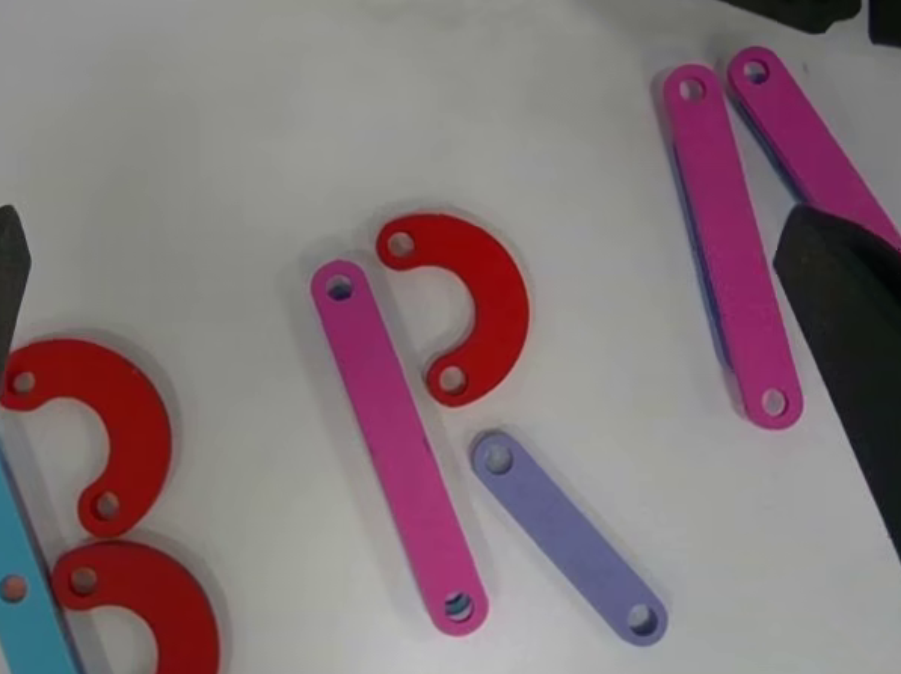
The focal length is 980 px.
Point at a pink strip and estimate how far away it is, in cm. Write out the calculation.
Pixel: (338, 288)
Edges: (333, 263), (466, 633)
Span in the image = √((466 − 333)² + (633 − 263)²) = 393 px
Physical span ≈ 13.0 cm
Depth = focal length × physical span / span in the image = 980 × 13.0 / 393 = 32.4 cm
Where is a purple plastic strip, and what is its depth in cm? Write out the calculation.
Pixel: (554, 522)
Edges: (478, 438), (658, 639)
Span in the image = √((658 − 478)² + (639 − 438)²) = 270 px
Physical span ≈ 9.0 cm
Depth = focal length × physical span / span in the image = 980 × 9.0 / 270 = 32.7 cm
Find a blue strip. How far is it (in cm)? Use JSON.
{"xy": [3, 555], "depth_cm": 31.5}
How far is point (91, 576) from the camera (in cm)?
32.4
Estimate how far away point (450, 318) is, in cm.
34.2
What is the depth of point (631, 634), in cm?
32.4
